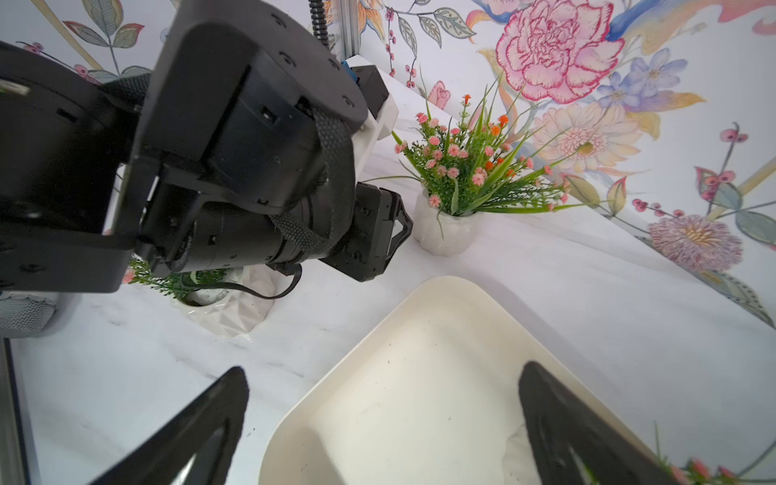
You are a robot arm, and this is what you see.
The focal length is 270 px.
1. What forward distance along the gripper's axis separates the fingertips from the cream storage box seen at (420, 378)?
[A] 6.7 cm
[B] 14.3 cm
B
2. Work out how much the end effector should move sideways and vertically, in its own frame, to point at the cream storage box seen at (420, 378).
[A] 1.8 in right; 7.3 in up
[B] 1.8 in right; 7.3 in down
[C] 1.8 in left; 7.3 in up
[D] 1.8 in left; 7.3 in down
B
